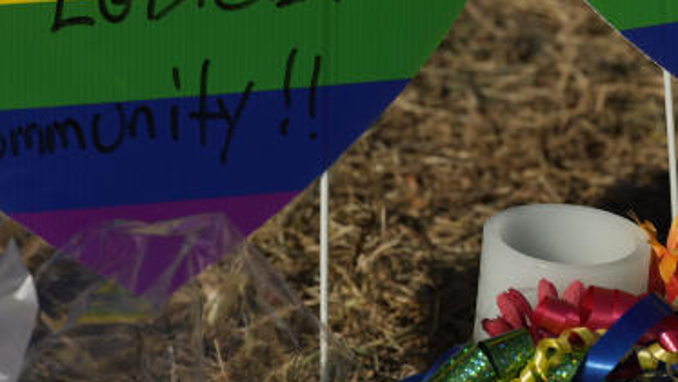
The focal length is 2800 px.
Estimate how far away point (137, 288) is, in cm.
139.1
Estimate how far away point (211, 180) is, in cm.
144.9
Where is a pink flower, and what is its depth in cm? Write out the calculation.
Pixel: (558, 310)
Opposite edges: (482, 321), (638, 299)
Span in the image = √((638 - 482)² + (321 - 299)²) = 158 px
Actual span ≈ 8.0 cm
Distance = focal length · actual span / span in the image = 2800 · 8.0 / 158 = 141.8 cm
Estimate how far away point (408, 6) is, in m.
1.453
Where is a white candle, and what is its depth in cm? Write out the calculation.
Pixel: (557, 253)
Opposite edges: (482, 262), (649, 246)
Span in the image = √((649 - 482)² + (262 - 246)²) = 168 px
Actual span ≈ 8.9 cm
Distance = focal length · actual span / span in the image = 2800 · 8.9 / 168 = 148.3 cm
